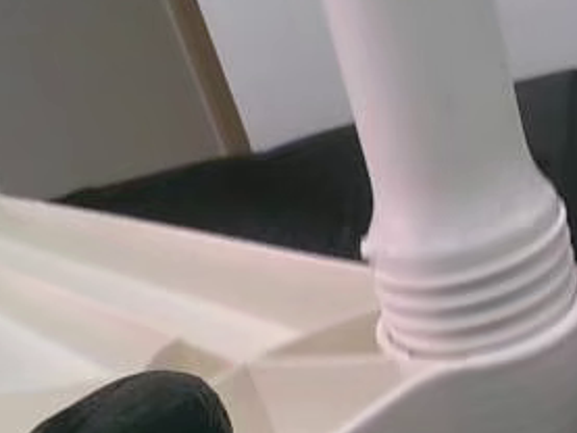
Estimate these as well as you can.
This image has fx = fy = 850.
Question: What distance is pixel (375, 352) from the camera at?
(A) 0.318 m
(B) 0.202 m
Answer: (B)

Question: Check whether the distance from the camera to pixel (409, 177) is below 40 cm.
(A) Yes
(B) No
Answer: (A)

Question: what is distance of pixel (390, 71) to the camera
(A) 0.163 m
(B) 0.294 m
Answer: (A)

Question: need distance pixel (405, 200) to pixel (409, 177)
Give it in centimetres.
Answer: 0.5 cm.

